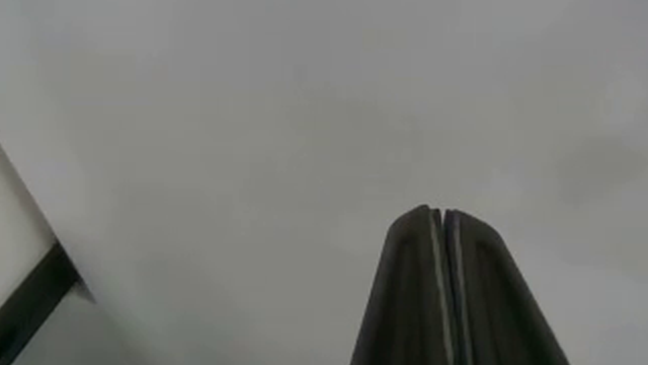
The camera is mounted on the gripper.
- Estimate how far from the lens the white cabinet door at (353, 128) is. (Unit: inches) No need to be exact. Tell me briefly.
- I'd say 11 in.
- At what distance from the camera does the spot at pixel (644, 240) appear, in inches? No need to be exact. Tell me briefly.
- Roughly 10 in.
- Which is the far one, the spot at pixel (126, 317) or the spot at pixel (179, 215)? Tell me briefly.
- The spot at pixel (126, 317) is more distant.
